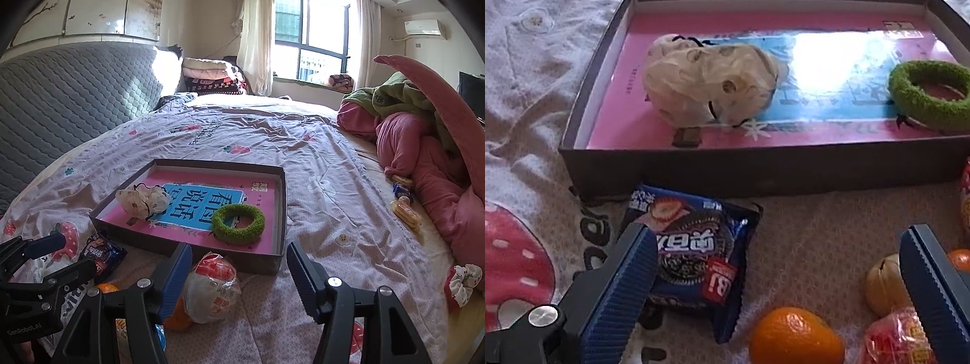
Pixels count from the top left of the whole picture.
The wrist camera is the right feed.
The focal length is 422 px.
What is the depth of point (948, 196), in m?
0.24
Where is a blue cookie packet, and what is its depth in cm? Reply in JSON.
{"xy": [694, 259], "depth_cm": 16.6}
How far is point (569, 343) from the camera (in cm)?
6.5
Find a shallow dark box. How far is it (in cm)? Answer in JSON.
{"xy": [804, 177], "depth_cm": 22.4}
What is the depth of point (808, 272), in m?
0.20
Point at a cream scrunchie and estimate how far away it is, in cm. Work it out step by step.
Position in the image: (708, 82)
Endpoints: (641, 77), (774, 93)
Span in the image = √((774 − 641)² + (93 − 77)²) = 134 px
Physical span ≈ 7.4 cm
Distance from the camera = focal length × physical span ÷ span in the image = 422 × 7.4 ÷ 134 = 23.3 cm
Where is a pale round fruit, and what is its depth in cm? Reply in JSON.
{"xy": [885, 283], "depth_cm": 17.7}
